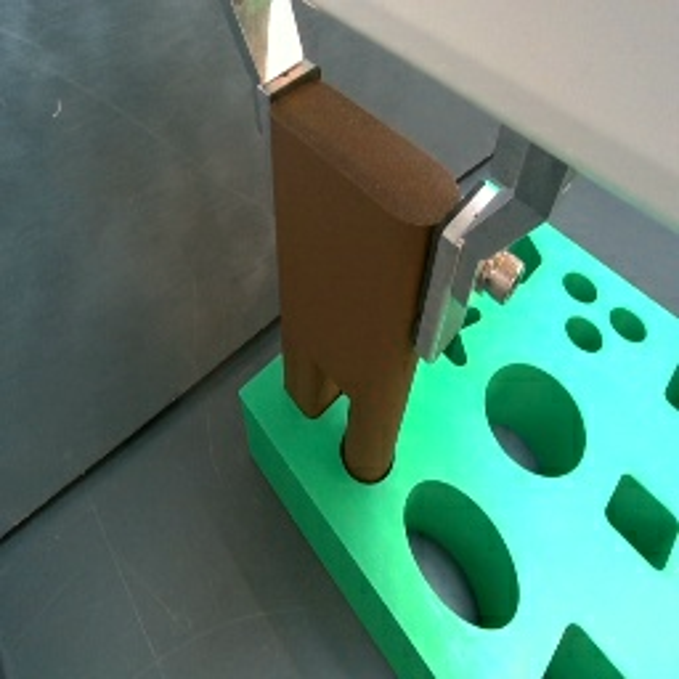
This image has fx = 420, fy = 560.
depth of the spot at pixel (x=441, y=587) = 8.9 inches
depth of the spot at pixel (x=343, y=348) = 6.3 inches
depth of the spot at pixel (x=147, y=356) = 10.4 inches
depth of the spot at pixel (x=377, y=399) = 6.3 inches
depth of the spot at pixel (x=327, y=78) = 12.9 inches
